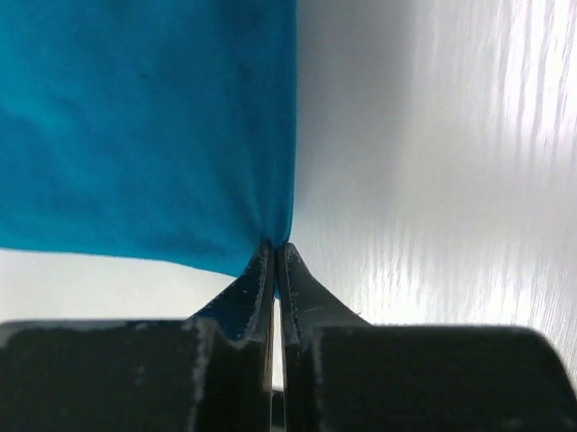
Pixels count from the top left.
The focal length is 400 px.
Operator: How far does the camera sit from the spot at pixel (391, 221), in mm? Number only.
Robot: 161
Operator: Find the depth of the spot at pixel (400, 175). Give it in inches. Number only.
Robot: 5.9
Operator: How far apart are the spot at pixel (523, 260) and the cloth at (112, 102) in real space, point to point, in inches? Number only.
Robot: 6.8
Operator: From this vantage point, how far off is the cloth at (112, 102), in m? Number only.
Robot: 0.156
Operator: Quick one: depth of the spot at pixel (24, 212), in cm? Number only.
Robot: 20.0
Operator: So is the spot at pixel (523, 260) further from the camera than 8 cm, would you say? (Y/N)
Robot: Y
